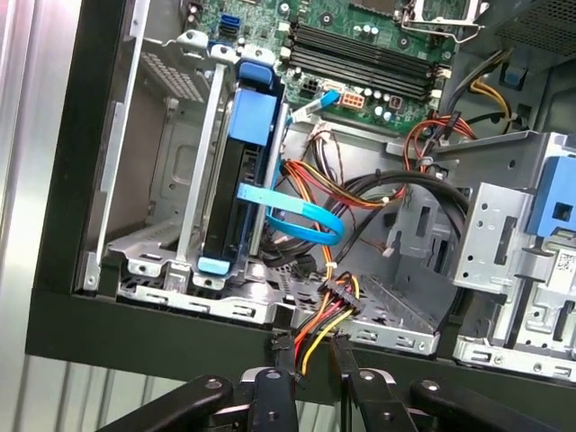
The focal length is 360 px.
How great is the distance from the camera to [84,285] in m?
0.181

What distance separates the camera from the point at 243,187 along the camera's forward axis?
0.602 feet

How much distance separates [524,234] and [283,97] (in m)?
0.161

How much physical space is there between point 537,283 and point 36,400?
45.0cm

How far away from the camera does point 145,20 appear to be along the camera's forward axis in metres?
0.171

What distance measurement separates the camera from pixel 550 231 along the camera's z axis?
0.646 ft

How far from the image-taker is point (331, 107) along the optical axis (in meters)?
0.333

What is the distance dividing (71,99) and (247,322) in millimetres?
139

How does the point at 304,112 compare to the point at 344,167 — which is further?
the point at 344,167

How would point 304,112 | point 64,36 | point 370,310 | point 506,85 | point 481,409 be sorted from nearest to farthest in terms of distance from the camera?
point 481,409, point 370,310, point 304,112, point 64,36, point 506,85

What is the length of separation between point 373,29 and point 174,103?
0.195 metres

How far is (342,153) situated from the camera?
1.142 feet

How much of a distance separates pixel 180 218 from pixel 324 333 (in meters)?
0.211

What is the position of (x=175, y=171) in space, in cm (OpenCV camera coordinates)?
(-10.8, -4.7, 34.0)

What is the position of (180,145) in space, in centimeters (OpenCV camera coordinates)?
(-10.2, -7.1, 33.8)

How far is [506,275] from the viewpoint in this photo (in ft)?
0.680

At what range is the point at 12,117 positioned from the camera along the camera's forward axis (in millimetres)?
324

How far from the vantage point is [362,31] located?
326 millimetres

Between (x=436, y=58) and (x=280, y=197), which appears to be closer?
(x=280, y=197)

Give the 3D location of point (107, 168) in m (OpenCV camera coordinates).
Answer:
(-0.089, -0.026, 0.175)

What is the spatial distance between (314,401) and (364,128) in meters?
0.250

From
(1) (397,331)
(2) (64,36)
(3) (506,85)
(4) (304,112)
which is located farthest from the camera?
(3) (506,85)

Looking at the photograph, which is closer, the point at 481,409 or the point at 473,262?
the point at 481,409
